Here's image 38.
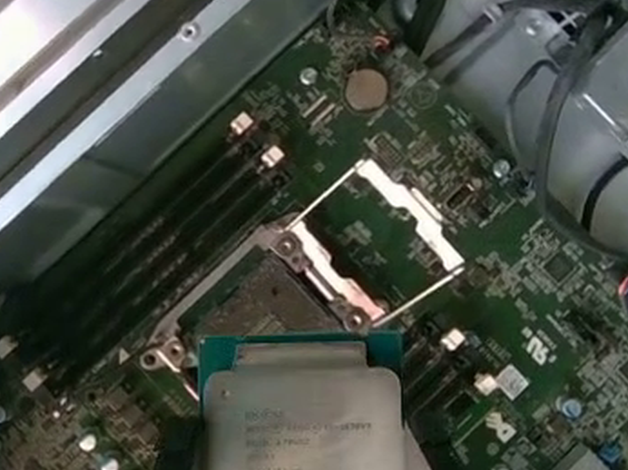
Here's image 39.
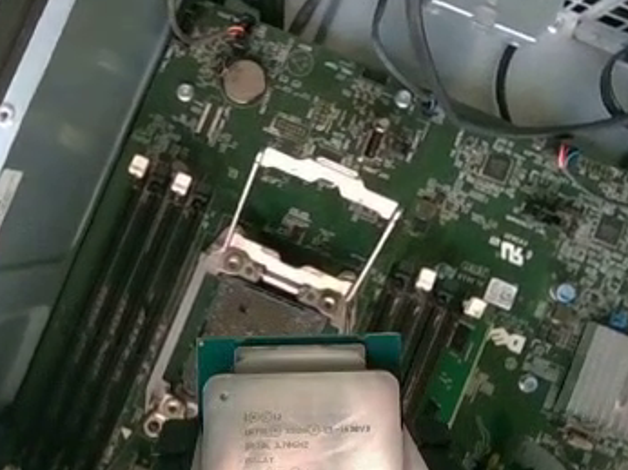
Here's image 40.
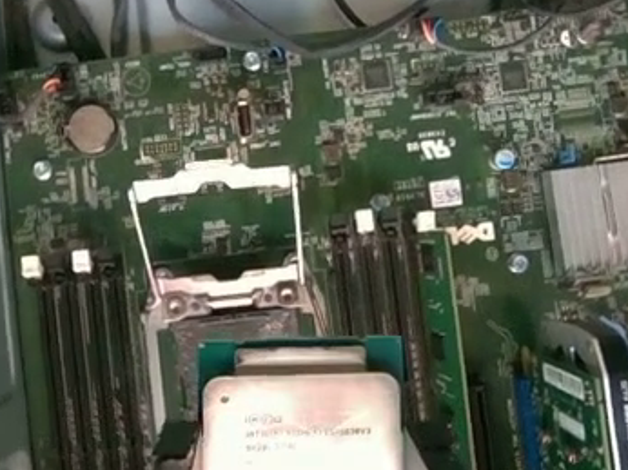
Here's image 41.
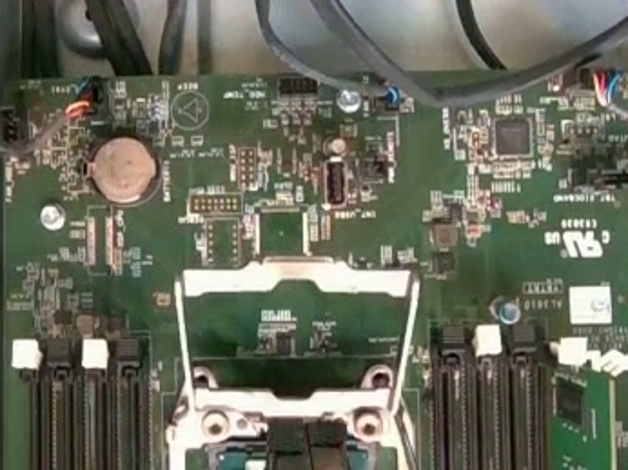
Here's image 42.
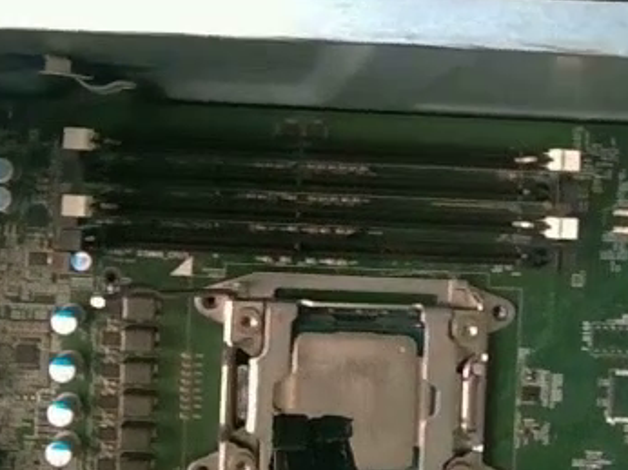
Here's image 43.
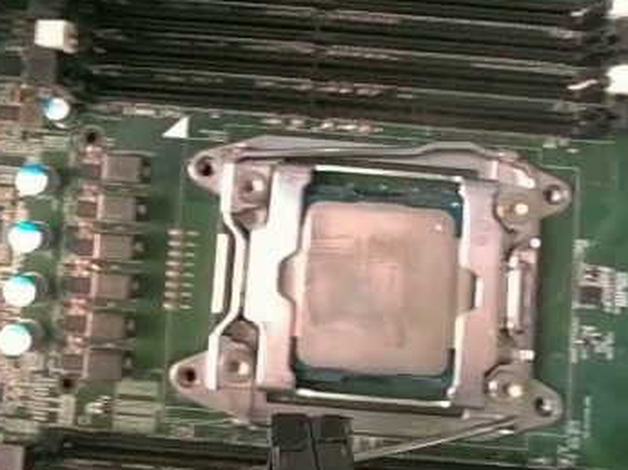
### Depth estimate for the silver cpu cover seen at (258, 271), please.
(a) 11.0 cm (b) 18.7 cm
b

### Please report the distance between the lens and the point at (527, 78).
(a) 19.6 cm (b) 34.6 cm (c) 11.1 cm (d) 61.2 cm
a

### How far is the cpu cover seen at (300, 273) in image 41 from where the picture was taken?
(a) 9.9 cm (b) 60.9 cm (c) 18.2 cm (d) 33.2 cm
c

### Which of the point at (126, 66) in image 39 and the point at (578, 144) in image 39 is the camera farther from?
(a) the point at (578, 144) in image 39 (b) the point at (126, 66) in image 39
a

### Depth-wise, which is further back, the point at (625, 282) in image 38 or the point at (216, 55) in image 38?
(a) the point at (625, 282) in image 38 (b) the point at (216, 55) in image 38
a

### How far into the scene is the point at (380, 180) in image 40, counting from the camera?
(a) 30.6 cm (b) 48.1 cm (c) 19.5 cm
a

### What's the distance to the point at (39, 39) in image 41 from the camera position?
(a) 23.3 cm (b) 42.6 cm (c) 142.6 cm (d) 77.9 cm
a

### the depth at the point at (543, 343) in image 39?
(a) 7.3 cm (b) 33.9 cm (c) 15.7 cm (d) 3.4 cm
b

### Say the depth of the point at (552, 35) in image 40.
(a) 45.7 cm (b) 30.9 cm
b

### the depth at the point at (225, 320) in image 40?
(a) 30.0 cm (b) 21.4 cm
a

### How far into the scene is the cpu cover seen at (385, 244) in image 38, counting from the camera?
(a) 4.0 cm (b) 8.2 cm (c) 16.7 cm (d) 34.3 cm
d

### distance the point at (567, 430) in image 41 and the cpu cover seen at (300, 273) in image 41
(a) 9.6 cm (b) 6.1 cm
a

